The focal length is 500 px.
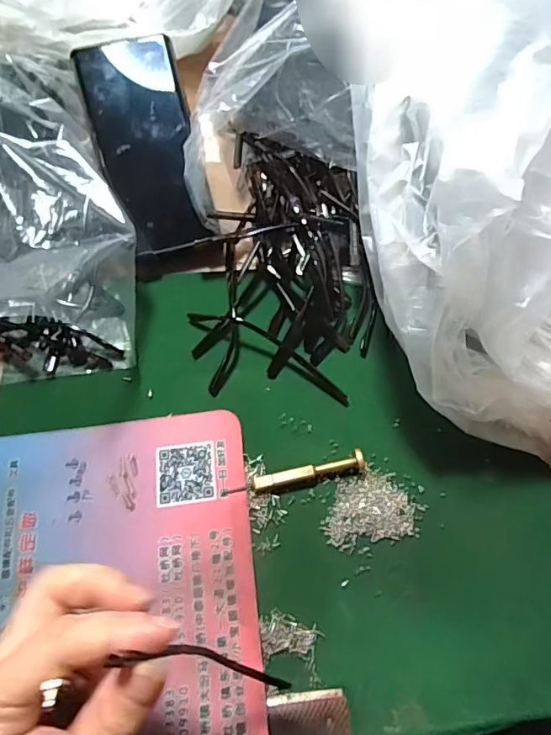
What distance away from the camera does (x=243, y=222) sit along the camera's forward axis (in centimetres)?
38.6

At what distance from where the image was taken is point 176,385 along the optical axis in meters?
0.367

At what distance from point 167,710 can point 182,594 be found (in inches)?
2.31

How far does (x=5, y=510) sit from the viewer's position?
339 millimetres

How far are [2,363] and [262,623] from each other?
0.255 m

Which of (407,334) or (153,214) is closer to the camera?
(407,334)

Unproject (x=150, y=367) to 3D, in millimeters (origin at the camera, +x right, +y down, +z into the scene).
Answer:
(-91, -1, 371)

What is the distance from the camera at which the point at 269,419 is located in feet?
1.173

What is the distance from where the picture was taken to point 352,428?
13.90 inches

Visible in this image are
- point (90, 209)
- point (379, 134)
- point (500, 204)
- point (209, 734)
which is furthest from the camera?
point (90, 209)

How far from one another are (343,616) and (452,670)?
0.071m

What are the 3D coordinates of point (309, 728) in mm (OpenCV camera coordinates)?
(20, 204, 296)

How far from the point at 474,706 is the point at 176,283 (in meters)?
0.341

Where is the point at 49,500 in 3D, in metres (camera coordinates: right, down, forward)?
(-0.147, 0.086, 0.340)

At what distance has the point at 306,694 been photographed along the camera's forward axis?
0.304 meters

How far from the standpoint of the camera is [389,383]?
0.363 meters

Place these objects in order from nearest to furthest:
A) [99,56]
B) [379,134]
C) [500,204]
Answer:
[500,204] < [379,134] < [99,56]

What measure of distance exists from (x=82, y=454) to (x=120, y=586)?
16.1cm

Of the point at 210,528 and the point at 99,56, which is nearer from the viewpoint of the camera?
the point at 210,528

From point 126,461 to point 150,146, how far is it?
0.233 m

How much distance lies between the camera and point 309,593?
1.056 feet

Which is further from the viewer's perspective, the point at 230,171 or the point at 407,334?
the point at 230,171

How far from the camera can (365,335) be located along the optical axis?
373 millimetres
